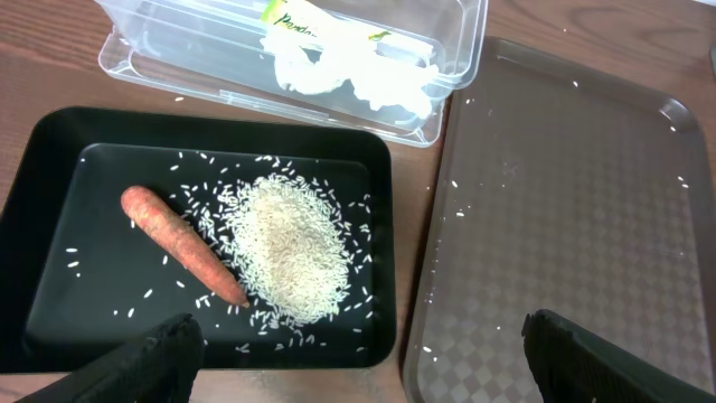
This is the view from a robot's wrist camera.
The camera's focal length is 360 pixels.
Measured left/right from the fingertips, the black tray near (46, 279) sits 231 mm to the left.
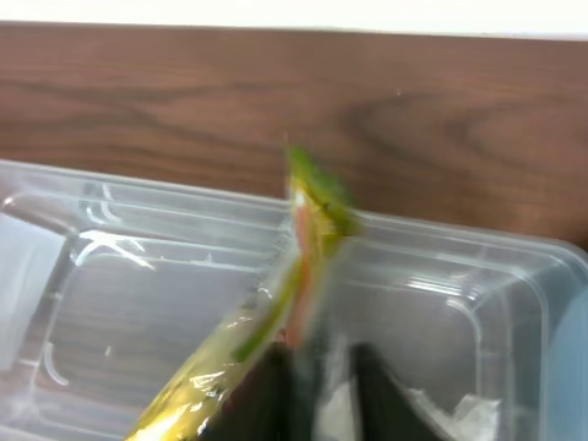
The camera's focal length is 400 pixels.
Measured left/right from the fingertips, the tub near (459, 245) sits 101 mm to the right.
